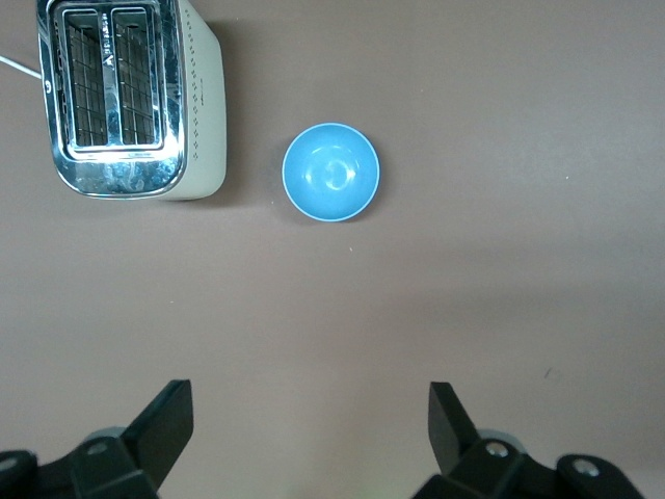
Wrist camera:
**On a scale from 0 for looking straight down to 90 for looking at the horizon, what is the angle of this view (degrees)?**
7

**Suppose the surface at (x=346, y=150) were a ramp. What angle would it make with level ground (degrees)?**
25

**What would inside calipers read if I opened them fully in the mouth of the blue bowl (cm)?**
12.6

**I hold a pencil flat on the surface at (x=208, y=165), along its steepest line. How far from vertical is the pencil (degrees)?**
0

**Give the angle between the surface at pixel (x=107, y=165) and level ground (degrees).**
2

